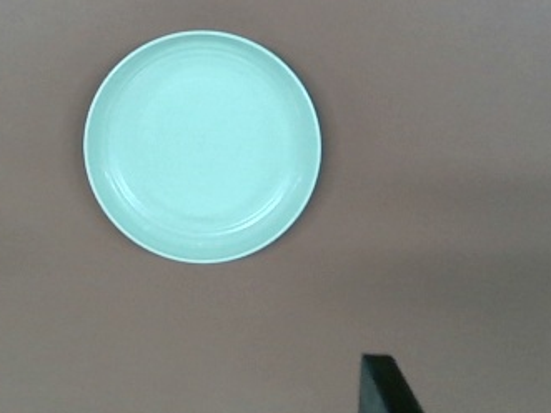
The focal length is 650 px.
How far forward, along the gripper's axis, is the green plate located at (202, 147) from the tips of the jaws?
0.400m
what in-plane offset gets the end effector aligned with the green plate in the wrist cam view
0.000m to the right / 0.002m up
